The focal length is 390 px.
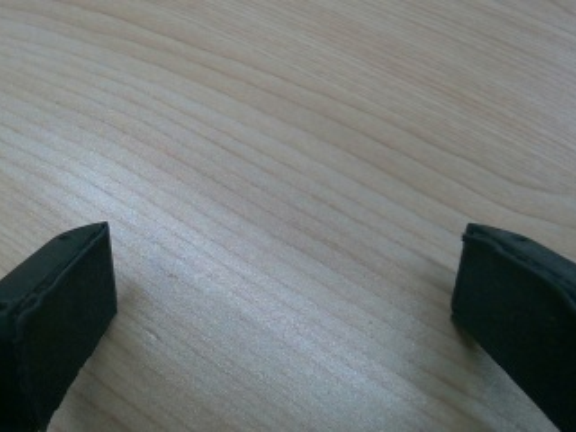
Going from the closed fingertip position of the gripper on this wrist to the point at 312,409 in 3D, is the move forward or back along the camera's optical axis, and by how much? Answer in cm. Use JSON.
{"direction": "back", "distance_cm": 2.2}

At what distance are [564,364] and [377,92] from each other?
9.8 cm

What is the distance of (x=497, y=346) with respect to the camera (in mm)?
79

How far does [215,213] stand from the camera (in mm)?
111

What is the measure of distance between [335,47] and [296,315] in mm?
100

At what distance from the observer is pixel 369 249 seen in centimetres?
11.0

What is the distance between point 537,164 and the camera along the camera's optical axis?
0.13m

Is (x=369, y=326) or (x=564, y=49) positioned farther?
(x=564, y=49)

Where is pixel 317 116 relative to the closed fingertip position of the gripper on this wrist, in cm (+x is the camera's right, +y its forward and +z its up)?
(1.2, 1.8, 3.9)

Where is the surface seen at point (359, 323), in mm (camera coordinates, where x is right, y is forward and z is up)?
(18, 101, -27)

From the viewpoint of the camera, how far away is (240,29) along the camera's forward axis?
5.80 inches

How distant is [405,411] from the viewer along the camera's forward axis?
9.3 cm

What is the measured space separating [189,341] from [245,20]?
12.0 centimetres

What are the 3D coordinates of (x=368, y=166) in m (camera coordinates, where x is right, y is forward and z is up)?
(0.024, 0.123, 0.015)

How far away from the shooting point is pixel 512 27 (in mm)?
158

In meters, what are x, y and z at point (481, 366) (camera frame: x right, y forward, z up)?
(0.046, 0.099, -0.036)

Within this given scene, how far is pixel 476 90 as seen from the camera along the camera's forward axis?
141 mm

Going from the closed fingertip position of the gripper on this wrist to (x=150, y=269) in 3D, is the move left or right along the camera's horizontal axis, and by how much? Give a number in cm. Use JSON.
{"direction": "left", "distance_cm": 3.5}

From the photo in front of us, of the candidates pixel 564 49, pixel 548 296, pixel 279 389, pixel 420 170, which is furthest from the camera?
pixel 564 49

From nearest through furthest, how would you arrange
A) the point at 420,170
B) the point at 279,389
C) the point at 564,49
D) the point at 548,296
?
1. the point at 548,296
2. the point at 279,389
3. the point at 420,170
4. the point at 564,49

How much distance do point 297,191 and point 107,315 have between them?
0.202ft

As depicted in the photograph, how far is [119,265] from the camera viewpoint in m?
0.10

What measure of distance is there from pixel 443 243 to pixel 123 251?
8.9 cm

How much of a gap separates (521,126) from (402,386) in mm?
93

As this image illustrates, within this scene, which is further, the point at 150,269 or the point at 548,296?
the point at 150,269

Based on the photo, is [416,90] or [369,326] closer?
[369,326]

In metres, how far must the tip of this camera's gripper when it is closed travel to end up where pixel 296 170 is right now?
0.02
